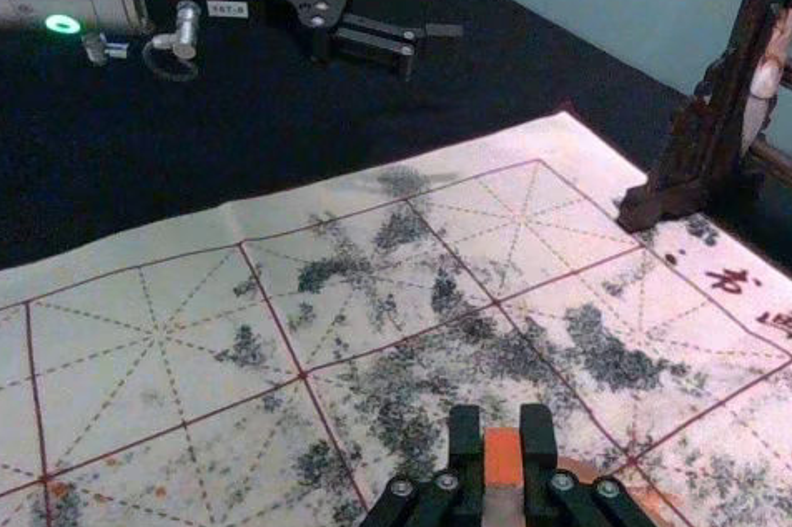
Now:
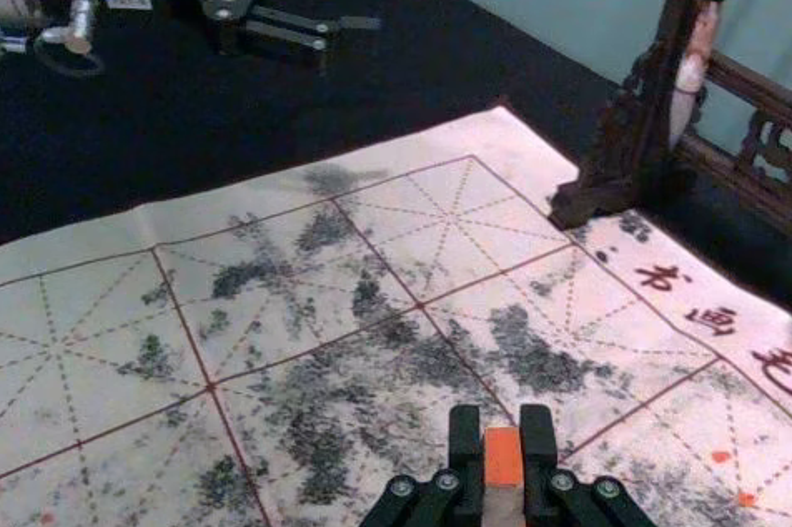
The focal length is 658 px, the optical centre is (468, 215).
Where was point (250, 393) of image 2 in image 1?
[340, 382]
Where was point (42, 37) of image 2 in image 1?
[151, 43]
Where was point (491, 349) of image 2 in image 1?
[568, 346]
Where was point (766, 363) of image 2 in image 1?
out of view
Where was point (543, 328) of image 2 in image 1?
[616, 327]
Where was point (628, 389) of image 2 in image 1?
[704, 388]
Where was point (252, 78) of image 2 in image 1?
[323, 83]
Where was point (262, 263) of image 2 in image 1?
[342, 259]
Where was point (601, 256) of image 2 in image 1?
[670, 259]
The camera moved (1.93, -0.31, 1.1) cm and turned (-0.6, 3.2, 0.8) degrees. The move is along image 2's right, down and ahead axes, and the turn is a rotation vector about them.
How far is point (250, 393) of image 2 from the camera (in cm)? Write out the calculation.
Same point in image 1: (340, 382)
Lens distortion: small
Corrected for the turn = (340, 382) rotated by (0.6, -3.2, -0.8) degrees = (304, 379)
Disparity in x = 304 − 250 = 54 px
Pixels from centre = 304 − 468 = -164 px
Depth = (focal length × move right − pixels from centre × move ahead) / disparity = (658 × 1.93 − (-164) × 1.1) / 54 = (1269.94 − (-180.4)) / 54 = 1450.34 / 54 = 26.9 cm
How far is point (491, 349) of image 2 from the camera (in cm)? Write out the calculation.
Same point in image 1: (568, 346)
Lens distortion: small
Corrected for the turn = (568, 346) rotated by (0.6, -3.2, -0.8) degrees = (532, 337)
Disparity in x = 532 − 491 = 41 px
Pixels from centre = 532 − 468 = 64 px
Depth = (focal length × move right − pixels from centre × move ahead) / disparity = (658 × 1.93 − 64 × 1.1) / 41 = (1269.94 − 70.4) / 41 = 1199.54 / 41 = 29.3 cm
